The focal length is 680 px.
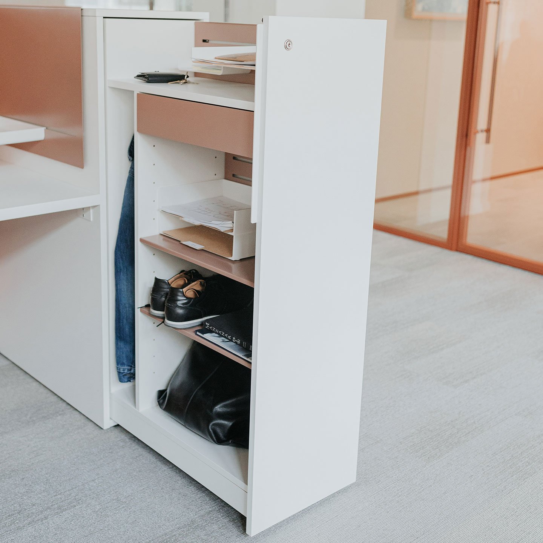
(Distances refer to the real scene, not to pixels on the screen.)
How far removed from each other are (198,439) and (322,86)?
1028 mm

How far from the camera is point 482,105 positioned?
12.9 feet

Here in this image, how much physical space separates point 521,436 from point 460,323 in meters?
0.94

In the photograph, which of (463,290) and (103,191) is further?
(463,290)

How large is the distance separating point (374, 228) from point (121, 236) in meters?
2.85

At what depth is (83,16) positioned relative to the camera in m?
1.84

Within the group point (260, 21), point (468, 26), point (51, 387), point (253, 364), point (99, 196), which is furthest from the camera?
point (468, 26)

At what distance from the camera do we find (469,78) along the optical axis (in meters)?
3.95

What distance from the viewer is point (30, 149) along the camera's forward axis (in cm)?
222

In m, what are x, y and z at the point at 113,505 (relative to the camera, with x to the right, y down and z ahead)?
(-0.42, 0.63, 1.82)

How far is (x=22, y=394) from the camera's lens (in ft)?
7.72

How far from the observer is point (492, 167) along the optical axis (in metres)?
3.97

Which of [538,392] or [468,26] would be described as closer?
[538,392]

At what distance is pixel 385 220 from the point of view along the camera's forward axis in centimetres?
458

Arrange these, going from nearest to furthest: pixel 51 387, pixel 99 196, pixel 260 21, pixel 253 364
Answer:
pixel 253 364, pixel 99 196, pixel 51 387, pixel 260 21

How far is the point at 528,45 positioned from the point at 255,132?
9.27ft

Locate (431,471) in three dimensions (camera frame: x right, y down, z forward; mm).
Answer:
(482, 603, 2037)

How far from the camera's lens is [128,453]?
2.05m

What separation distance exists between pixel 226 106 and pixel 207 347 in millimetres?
800

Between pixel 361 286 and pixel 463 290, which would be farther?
pixel 463 290

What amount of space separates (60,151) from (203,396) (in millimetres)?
865

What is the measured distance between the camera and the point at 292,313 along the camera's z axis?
1.62m

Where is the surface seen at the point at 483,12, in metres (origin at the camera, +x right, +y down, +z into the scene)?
(1.19, -1.46, 3.80)
